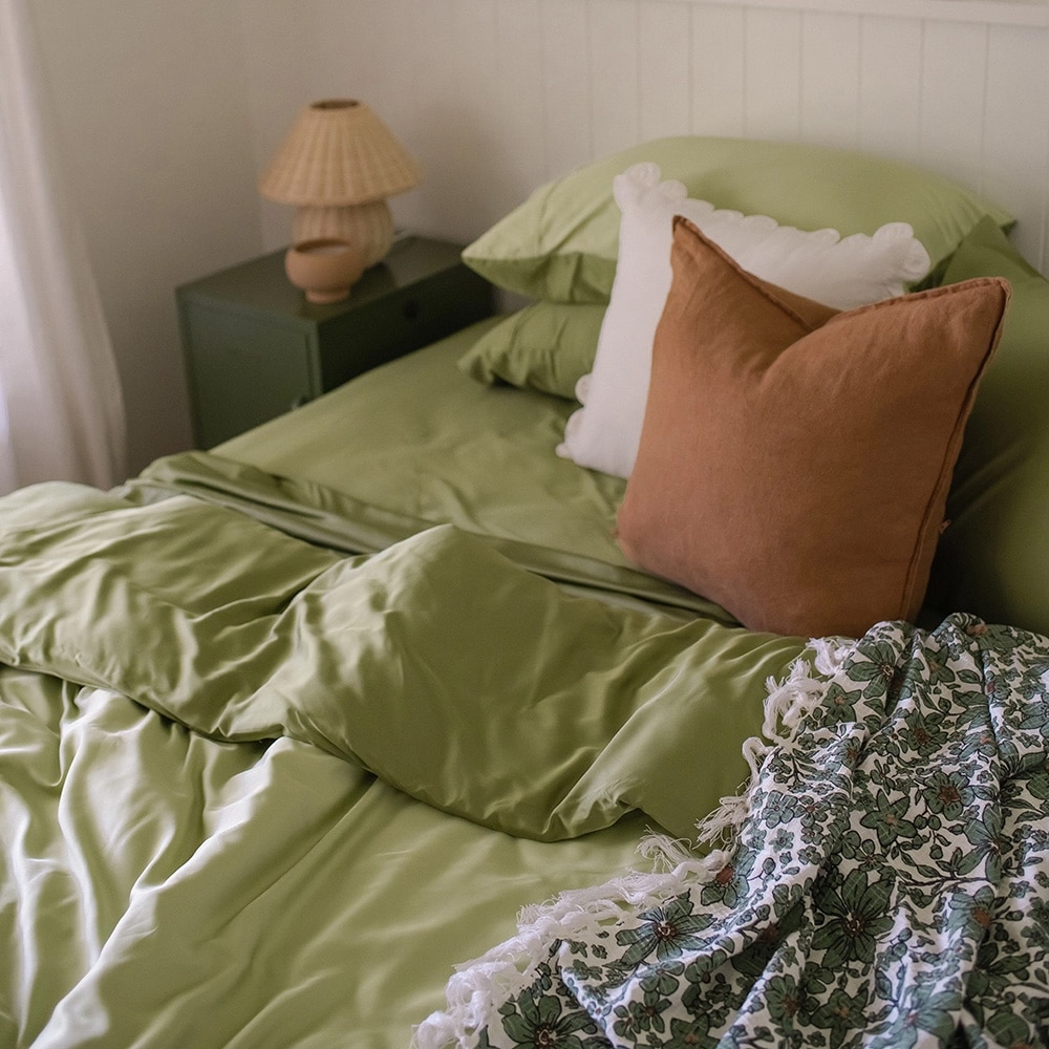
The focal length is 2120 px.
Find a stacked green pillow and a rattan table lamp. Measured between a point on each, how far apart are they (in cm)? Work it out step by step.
Stacked green pillow: pixel (716, 173), depth ≈ 336.2 cm
Rattan table lamp: pixel (341, 176), depth ≈ 385.4 cm
Offset across the image ≈ 64.4 cm
Depth offset = 385.4 - 336.2 = 49.2 cm
Distance = √(offset across the image² + depth offset²) = √(64.4² + 49.2²) = 81.0 cm
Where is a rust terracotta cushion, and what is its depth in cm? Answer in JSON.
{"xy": [800, 444], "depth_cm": 278.1}
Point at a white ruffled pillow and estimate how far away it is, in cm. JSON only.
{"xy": [651, 286], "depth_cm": 321.2}
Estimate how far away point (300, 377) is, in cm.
382.9
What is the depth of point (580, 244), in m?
3.468
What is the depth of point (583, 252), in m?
3.464
